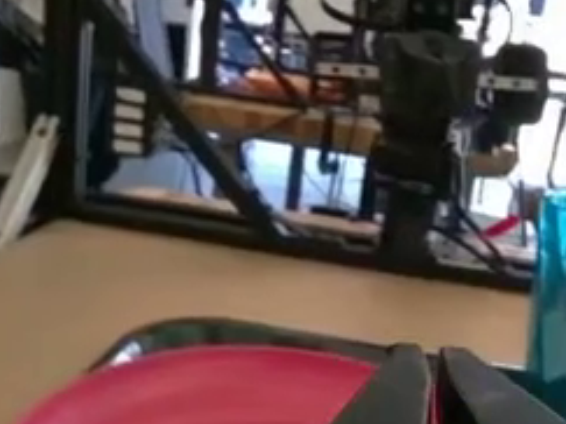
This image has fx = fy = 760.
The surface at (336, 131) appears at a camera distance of 1986 millimetres.
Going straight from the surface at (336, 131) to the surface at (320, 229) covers 1143 millimetres.
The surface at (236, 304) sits 668 millimetres from the camera.
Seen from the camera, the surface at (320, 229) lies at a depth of 870 millimetres.
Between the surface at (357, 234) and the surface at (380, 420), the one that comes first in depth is the surface at (380, 420).
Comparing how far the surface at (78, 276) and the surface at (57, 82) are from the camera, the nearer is the surface at (78, 276).
